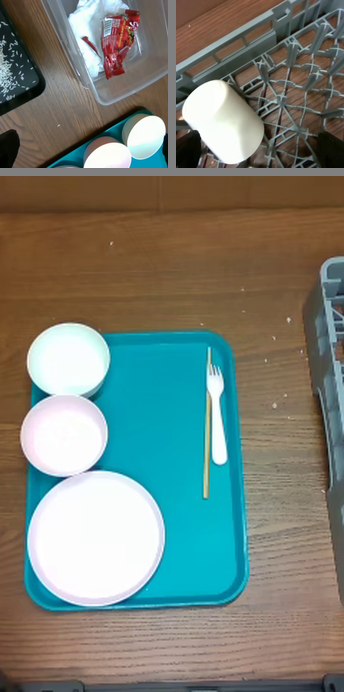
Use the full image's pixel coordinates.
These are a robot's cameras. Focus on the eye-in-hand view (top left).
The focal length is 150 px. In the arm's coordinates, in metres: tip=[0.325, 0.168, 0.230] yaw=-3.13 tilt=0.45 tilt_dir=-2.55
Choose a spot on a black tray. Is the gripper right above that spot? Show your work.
Black tray: at (30, 88)
Spot straight below the gripper: (47, 77)
Gap right in the image ~ -0.034 m
Gap up in the image ~ -0.022 m
Image right, in the arm's axes = (cos(yaw), sin(yaw)) = (cos(-3.13), sin(-3.13)) = (-1.000, -0.012)
Image up, in the arm's axes = (-sin(yaw), cos(yaw)) = (0.012, -1.000)
Move = gap right * image right + gap up * image up = -0.034 * (-1.000, -0.012) + (-0.022) * (0.012, -1.000) = (0.034, 0.022) m
Goal = tip + move = (0.325, 0.168) + (0.034, 0.022) = (0.359, 0.190) m
Length of the move = sqrt(0.034**2 + 0.022**2) = 0.040 m
Lined up (within 0.02 m)? 0.040 >= 0.02, so no
